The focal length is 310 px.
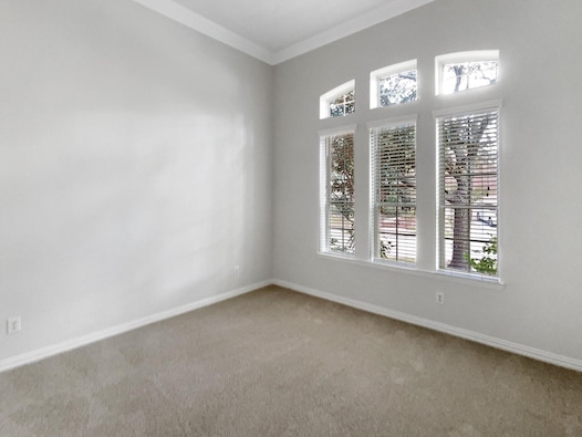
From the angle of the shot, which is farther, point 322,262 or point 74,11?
point 322,262

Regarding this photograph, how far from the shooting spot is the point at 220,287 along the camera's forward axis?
4.10 metres

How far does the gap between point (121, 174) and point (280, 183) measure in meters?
2.29

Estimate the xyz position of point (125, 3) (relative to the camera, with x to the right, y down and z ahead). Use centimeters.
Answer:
(-169, -218, 299)

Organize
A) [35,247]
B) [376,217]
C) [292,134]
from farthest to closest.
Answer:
[292,134]
[376,217]
[35,247]

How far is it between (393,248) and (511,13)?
97.0 inches

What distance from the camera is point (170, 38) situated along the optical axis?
3.39 metres

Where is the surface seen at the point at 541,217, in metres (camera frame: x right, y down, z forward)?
(2.11, -0.02, 2.77)

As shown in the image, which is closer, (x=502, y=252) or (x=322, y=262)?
(x=502, y=252)

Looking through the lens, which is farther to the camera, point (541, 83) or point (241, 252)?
point (241, 252)

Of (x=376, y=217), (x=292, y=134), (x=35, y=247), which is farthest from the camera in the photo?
(x=292, y=134)

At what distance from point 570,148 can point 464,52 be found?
1.28 m

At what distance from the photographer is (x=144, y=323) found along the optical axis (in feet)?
10.8

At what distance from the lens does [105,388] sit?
2.20 meters

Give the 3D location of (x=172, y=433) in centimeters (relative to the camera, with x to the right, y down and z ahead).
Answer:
(-69, 124, 181)

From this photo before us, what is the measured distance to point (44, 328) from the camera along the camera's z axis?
2.59 metres

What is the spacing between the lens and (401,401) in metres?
2.17

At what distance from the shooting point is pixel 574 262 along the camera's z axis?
2649 millimetres

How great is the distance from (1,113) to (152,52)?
155 centimetres

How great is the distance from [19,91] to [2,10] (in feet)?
2.03

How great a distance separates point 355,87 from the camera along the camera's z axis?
3840mm

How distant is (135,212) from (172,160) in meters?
0.72

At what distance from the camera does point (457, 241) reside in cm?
327
